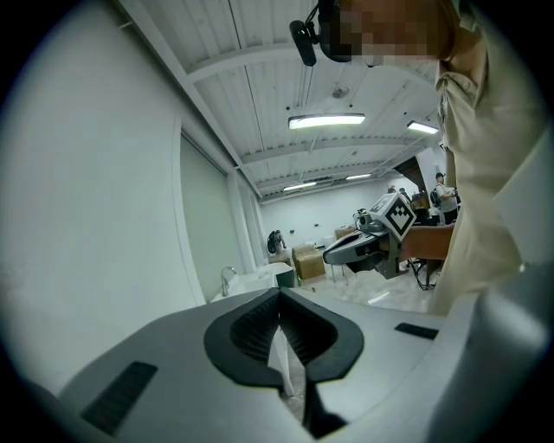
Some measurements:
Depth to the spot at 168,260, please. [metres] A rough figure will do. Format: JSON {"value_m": 0.61}
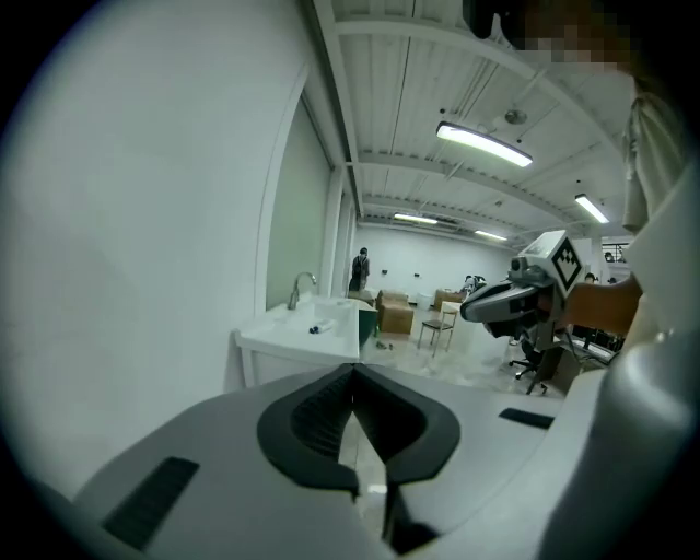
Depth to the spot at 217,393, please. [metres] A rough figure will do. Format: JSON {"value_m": 0.48}
